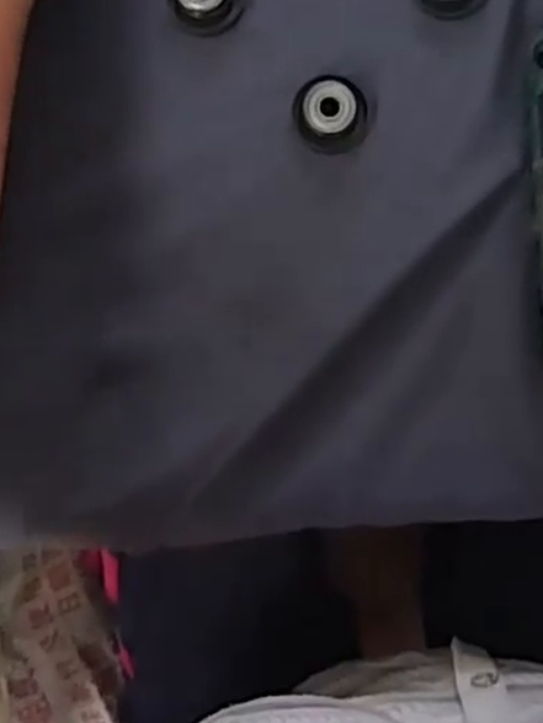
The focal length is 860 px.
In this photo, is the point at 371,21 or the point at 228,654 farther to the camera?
the point at 228,654

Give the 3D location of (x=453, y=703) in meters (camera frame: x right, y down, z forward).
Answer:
(0.076, 0.144, 0.356)

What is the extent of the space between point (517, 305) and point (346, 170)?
0.305ft

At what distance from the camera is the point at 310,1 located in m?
0.376

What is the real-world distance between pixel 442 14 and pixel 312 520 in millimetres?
223

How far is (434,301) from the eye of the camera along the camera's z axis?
35.5 cm

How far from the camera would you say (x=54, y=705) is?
571 millimetres

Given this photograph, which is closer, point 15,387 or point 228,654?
point 15,387

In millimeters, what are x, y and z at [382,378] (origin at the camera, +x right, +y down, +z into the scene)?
(46, 7, 356)

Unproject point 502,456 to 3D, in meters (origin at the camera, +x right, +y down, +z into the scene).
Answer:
(0.096, 0.040, 0.352)

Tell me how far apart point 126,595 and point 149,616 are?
0.060 feet

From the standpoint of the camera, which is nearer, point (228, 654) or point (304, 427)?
point (304, 427)

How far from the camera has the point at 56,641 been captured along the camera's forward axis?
0.571m

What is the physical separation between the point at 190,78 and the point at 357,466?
0.606 feet

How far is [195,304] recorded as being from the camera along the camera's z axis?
1.202ft

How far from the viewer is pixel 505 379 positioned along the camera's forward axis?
0.350 m

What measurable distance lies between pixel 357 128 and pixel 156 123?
0.290ft

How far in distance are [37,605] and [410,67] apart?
0.420 metres

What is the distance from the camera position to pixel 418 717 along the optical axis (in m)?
0.348

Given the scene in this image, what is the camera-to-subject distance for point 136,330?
0.366m

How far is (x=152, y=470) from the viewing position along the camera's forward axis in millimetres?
358
